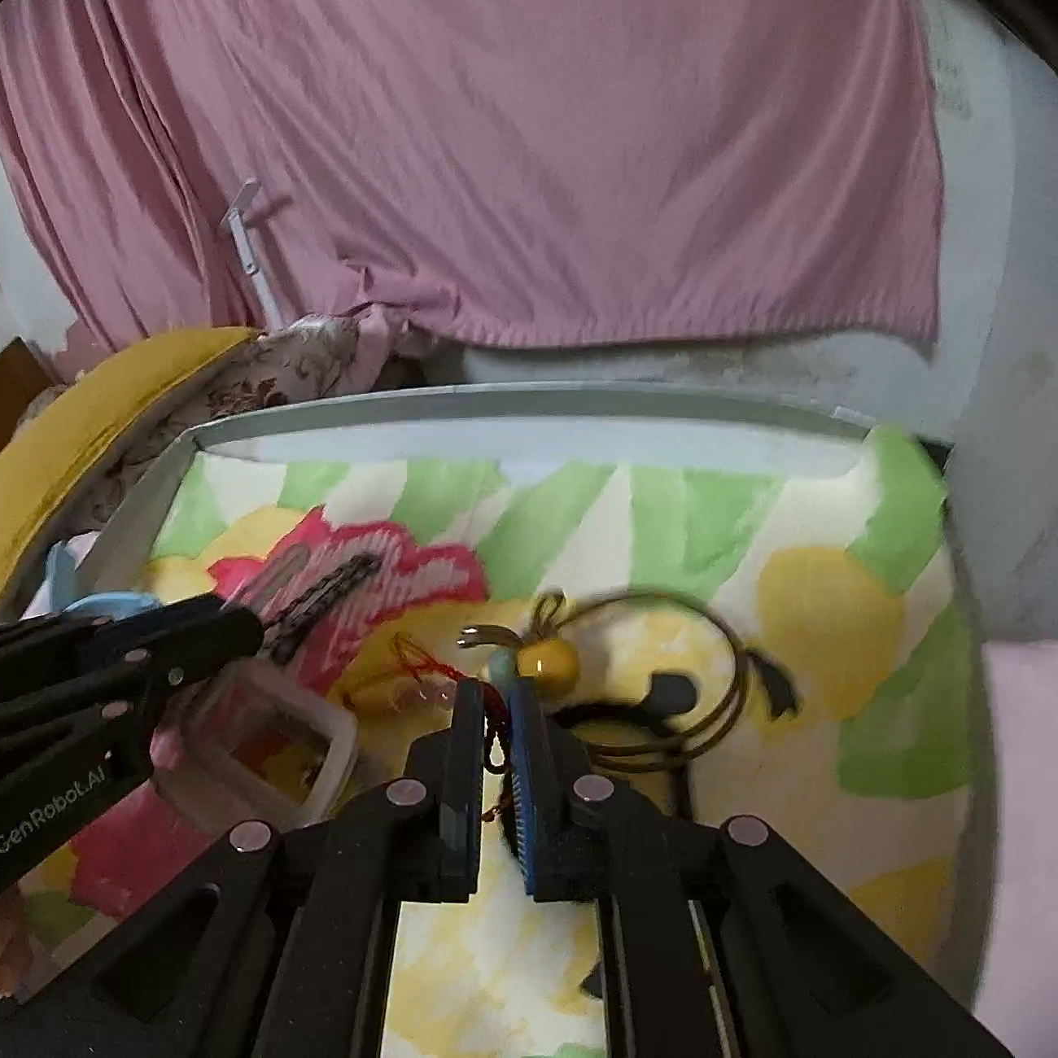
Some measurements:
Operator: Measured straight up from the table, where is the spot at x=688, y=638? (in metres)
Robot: Around 0.000 m.
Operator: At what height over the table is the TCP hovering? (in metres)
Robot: Around 0.016 m.
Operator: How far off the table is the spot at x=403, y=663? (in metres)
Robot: Around 0.000 m.
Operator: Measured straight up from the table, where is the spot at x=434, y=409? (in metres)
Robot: Around 0.022 m.
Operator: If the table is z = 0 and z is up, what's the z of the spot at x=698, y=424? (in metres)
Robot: Around 0.017 m.
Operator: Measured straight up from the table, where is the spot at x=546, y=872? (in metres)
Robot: Around 0.059 m.
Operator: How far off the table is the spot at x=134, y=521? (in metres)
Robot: Around 0.021 m.
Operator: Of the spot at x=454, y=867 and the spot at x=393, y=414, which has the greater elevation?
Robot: The spot at x=454, y=867.
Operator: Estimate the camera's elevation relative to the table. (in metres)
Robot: Around 0.138 m.
